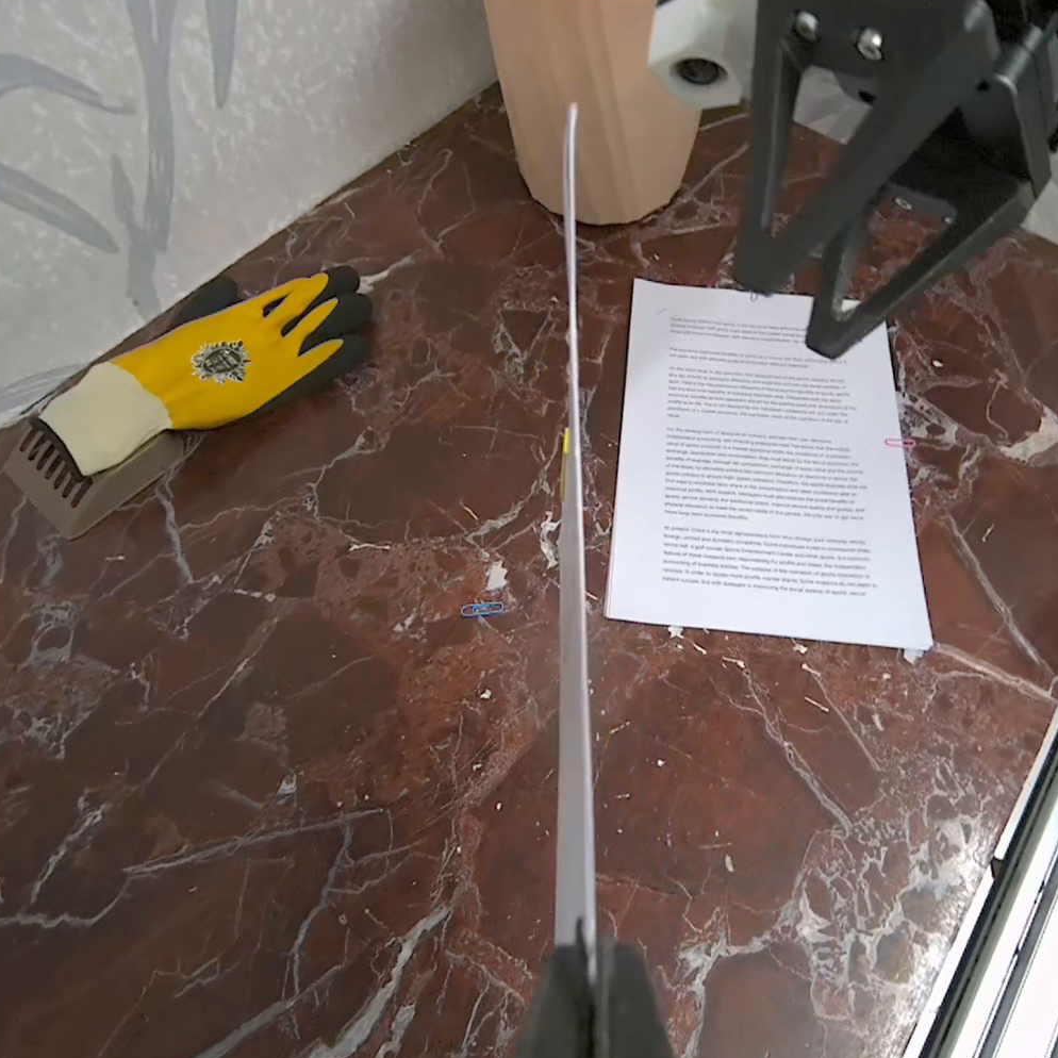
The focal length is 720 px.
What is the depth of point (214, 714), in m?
0.44
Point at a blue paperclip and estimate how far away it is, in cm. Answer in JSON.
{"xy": [484, 609], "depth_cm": 47.4}
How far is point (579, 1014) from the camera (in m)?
0.08
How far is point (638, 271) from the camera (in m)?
0.62
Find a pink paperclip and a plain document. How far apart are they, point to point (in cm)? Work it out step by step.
Pink paperclip: pixel (899, 442), depth ≈ 54.5 cm
Plain document: pixel (766, 470), depth ≈ 53.0 cm
Offset across the image ≈ 10.7 cm
Depth offset = 54.5 - 53.0 = 1.5 cm
Distance = √(offset across the image² + depth offset²) = √(10.7² + 1.5²) = 10.8 cm
